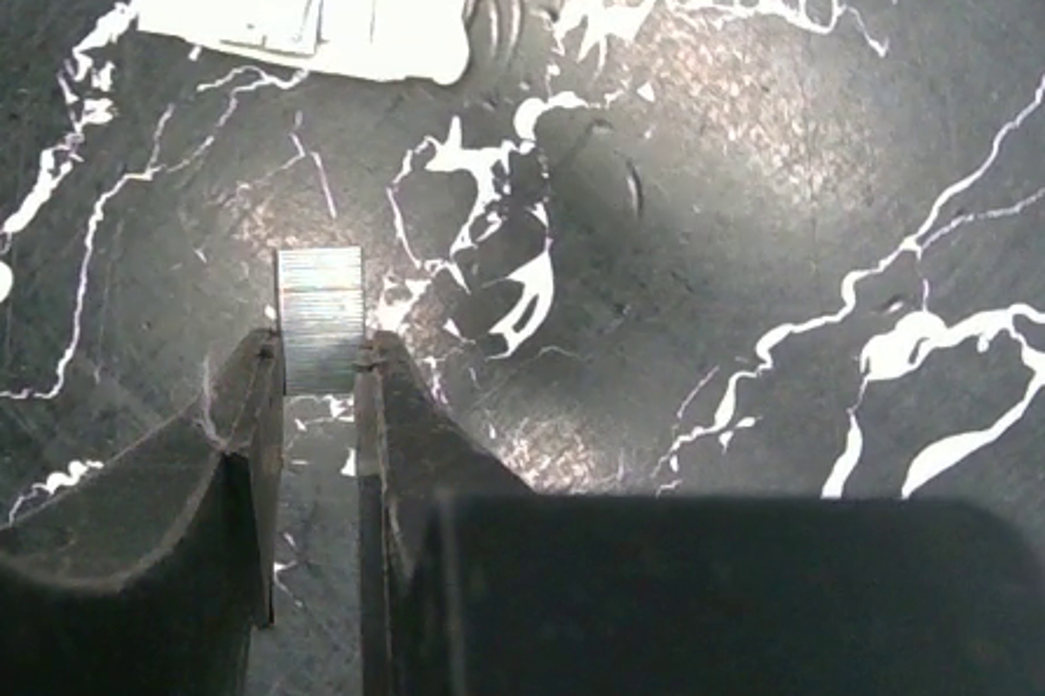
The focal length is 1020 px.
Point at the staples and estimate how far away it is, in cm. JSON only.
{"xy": [322, 301], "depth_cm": 14.6}
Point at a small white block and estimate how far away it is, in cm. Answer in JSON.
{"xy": [303, 1], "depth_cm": 24.4}
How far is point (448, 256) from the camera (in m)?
0.257
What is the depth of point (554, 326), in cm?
25.5
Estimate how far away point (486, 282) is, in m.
0.256
